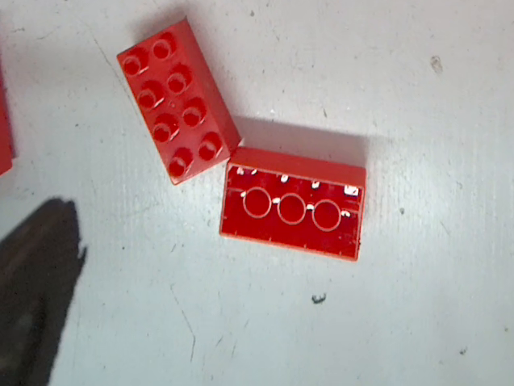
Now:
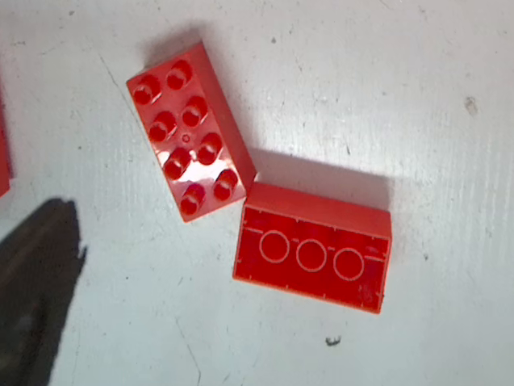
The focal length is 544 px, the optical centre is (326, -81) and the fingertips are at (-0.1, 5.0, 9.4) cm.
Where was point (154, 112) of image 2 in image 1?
[142, 81]
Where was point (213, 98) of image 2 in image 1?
[197, 68]
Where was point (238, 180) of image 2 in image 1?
[222, 142]
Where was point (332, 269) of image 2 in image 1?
[312, 220]
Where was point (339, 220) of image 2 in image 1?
[317, 175]
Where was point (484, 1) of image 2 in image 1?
out of view
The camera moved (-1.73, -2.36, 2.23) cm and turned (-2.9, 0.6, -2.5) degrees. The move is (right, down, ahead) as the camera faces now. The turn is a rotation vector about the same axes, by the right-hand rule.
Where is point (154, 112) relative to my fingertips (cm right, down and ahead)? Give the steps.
Match in image 1: (142, 81)
Lens distortion: small
Corrected for the turn = (142, 81) rotated by (2.9, -0.6, 2.5) degrees = (132, 44)
Parallax in y = 44 − 112 = -68 px
Pixels from centre = 44 − (-81) = 125 px
Depth = (focal length × move down − pixels from centre × move ahead) ÷ parallax = (544 × (-2.36) − 125 × 2.23) ÷ (-68) = (-1283.84 − 278.75) ÷ (-68) = -1562.59 ÷ (-68) = 23.0 cm
Right of the camera ≈ -7.2 cm
Down from the camera ≈ 7.6 cm
Offset = (right, down, depth) − fingertips = (-7.2, 7.6, 23.0) − (-0.1, 5.0, 9.4) = (-7.1, 2.6, 13.6) cm
If I closed now, would that point be between the fingertips? no
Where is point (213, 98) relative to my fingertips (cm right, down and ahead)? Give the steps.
Match in image 1: (197, 68)
Lens distortion: small
Corrected for the turn = (197, 68) rotated by (2.9, -0.6, 2.5) degrees = (187, 33)
Parallax in y = 33 − 98 = -65 px
Pixels from centre = 33 − (-81) = 114 px
Depth = (focal length × move down − pixels from centre × move ahead) ÷ parallax = (544 × (-2.36) − 114 × 2.23) ÷ (-65) = (-1283.84 − 254.22) ÷ (-65) = -1538.06 ÷ (-65) = 23.7 cm
Right of the camera ≈ -4.9 cm
Down from the camera ≈ 7.3 cm
Offset = (right, down, depth) − fingertips = (-4.9, 7.3, 23.7) − (-0.1, 5.0, 9.4) = (-4.8, 2.3, 14.3) cm
If I closed now, would that point be between the fingertips? no
